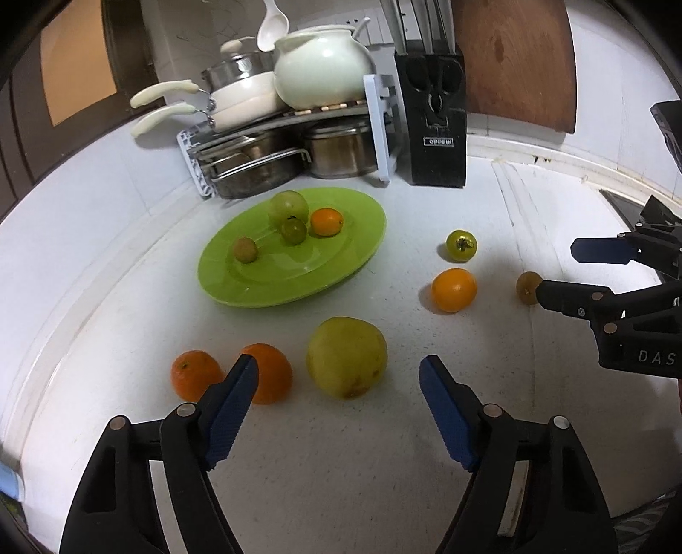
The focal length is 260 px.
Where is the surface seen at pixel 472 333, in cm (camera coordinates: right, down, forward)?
(10.0, 3.3, 17.5)

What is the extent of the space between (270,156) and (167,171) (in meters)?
0.24

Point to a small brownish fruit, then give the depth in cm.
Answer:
[527, 288], 16.8 cm

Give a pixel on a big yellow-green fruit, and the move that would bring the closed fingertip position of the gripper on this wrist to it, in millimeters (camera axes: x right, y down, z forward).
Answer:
(347, 357), offset (5, 2, 6)

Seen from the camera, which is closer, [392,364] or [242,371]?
[242,371]

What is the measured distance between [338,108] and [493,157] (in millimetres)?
331

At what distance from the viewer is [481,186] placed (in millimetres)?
333

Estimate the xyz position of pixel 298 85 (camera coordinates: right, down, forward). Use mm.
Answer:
(-55, -280, 278)

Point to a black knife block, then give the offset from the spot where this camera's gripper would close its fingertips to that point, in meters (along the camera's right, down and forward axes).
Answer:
(432, 119), offset (0.127, -0.264, 0.152)

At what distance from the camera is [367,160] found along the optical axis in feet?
1.32

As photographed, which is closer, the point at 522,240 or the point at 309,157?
the point at 522,240

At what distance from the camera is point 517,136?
1.207ft

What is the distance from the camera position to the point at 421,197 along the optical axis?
0.33 meters

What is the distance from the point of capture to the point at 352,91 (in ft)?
0.95

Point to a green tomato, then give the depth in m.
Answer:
(461, 245), 0.214 m

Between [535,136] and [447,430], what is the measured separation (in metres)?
0.57

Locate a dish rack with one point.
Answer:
(382,135)

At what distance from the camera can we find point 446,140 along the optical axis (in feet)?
0.97

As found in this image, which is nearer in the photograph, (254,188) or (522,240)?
(522,240)

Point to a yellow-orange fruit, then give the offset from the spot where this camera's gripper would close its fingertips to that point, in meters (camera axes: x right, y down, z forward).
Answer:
[454, 290], offset (0.084, -0.034, 0.046)

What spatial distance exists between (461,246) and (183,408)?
230 mm

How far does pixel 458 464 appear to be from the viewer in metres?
0.12

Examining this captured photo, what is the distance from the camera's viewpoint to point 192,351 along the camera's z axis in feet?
0.56
